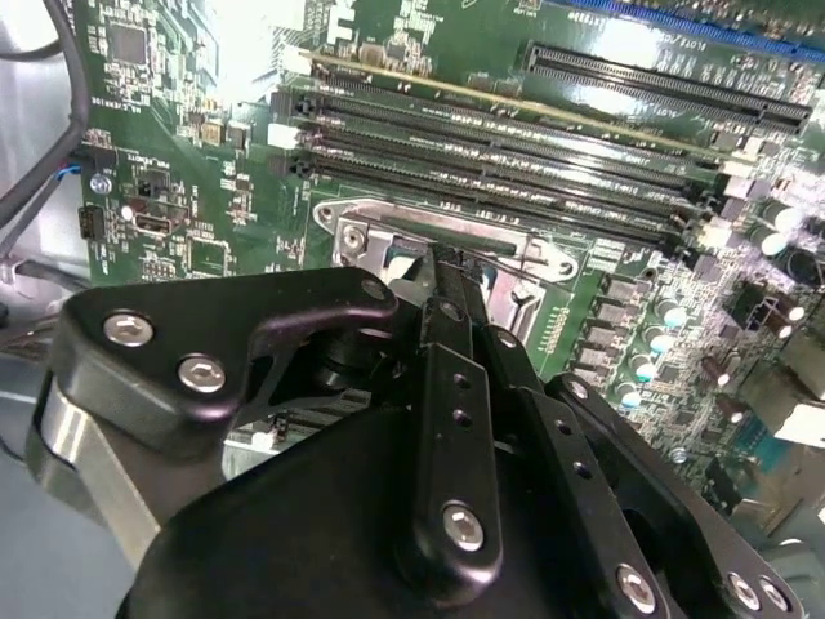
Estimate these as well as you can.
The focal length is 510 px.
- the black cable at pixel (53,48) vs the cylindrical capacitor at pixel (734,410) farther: the cylindrical capacitor
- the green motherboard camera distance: 178 mm
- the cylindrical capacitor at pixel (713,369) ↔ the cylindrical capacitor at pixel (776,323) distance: 28 mm
